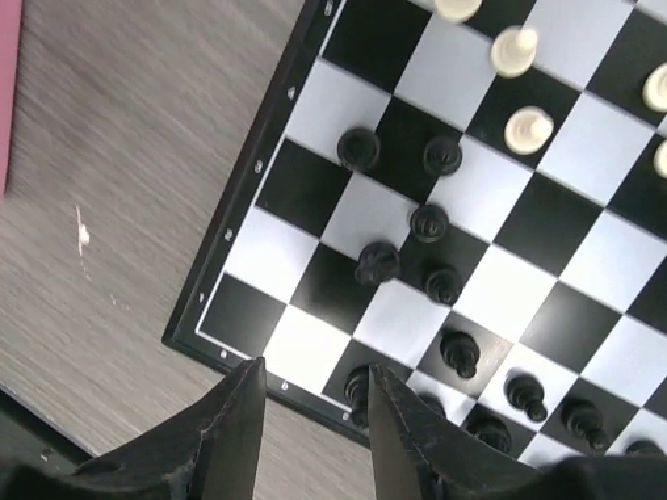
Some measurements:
Question: Which side should the gripper move toward to increase its distance from the board @ (594, 294)?
Answer: left

Question: Along the horizontal axis, does the gripper sit right of the white pawn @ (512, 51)?
Answer: No

Question: To get the white pawn to the board @ (594, 294), which way does it have to go in the frame: down or up?
Answer: down

